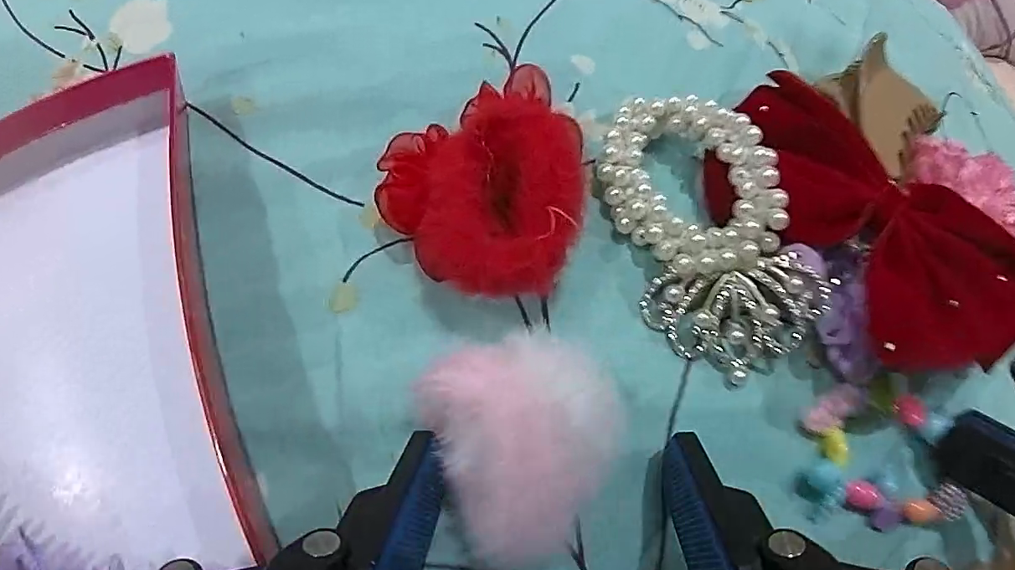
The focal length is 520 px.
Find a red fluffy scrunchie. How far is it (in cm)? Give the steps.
Position in the image: (484, 200)
Endpoints: (413, 251), (583, 152)
Apparent size = sqrt((583 - 413)^2 + (251 - 152)^2) = 197 px
Real size: about 4.9 cm
Depth = focal length * real size / apparent size = 520 * 4.9 / 197 = 12.9 cm
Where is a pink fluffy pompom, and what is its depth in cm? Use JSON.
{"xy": [522, 444], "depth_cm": 10.0}
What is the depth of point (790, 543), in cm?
7.4
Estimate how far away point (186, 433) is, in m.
0.104
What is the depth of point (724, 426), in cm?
13.1
